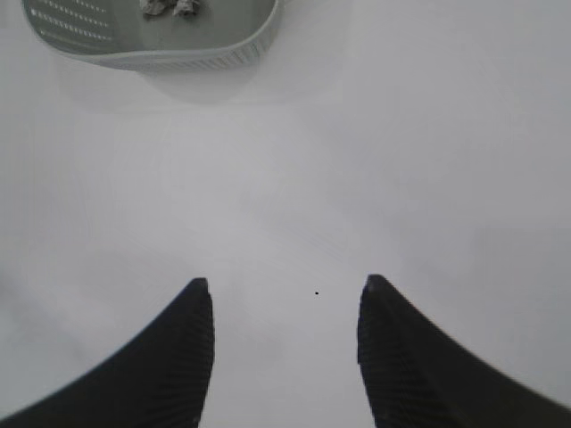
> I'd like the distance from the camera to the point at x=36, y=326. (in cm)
36
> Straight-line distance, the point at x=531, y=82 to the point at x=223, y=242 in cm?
26
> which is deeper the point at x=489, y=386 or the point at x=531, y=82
point at x=531, y=82
